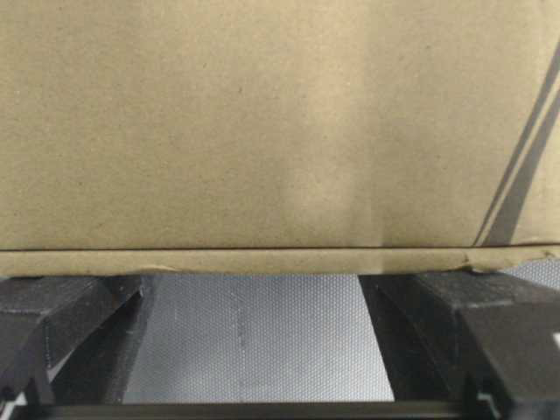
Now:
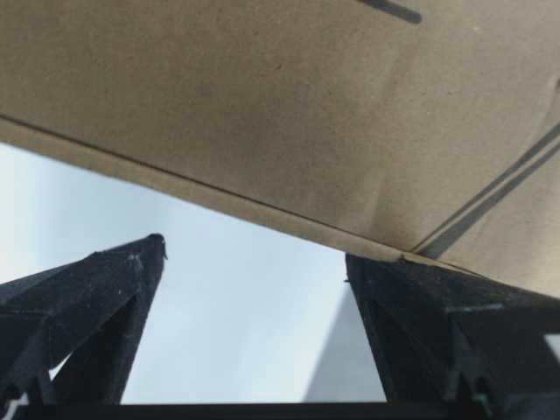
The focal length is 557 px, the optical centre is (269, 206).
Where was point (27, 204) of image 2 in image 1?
out of view
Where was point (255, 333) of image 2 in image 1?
out of view
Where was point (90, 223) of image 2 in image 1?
out of view
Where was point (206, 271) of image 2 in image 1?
out of view
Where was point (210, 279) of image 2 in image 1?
out of view
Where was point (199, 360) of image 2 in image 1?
out of view
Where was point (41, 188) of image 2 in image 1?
out of view
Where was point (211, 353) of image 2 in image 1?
out of view
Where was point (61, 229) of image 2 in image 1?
out of view
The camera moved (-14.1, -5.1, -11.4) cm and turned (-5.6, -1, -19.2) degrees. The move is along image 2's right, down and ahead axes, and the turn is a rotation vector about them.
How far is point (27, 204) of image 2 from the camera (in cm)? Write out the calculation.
In image 1: out of view, so can't triangulate
Depth ≈ 22.7 cm
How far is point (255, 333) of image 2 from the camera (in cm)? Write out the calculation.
In image 1: out of view, so can't triangulate
Depth ≈ 24.6 cm
